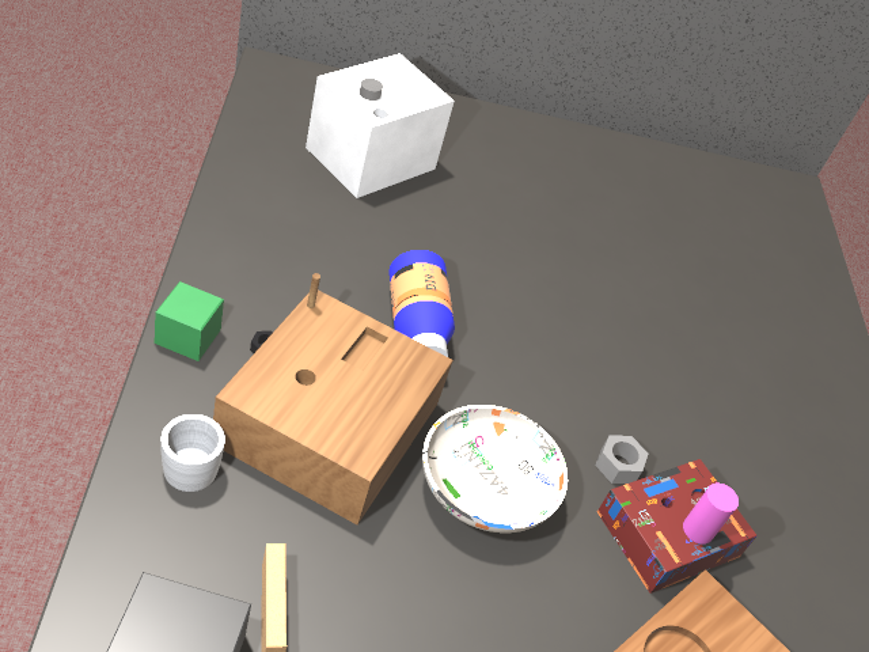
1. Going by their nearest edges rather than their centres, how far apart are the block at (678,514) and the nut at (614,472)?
1.1 centimetres
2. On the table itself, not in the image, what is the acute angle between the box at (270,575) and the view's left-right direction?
84 deg
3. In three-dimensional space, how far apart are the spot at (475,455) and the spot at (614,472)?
10.4 centimetres
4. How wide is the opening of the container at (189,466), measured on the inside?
3.3 centimetres
